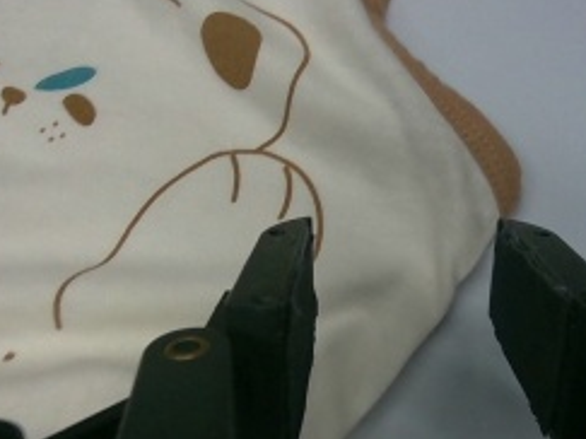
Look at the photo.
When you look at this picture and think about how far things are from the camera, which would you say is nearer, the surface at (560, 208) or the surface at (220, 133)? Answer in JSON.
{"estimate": "surface at (560, 208)"}
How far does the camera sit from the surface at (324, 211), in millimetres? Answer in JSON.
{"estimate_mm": 125}
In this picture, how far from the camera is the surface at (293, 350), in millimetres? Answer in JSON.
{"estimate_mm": 75}
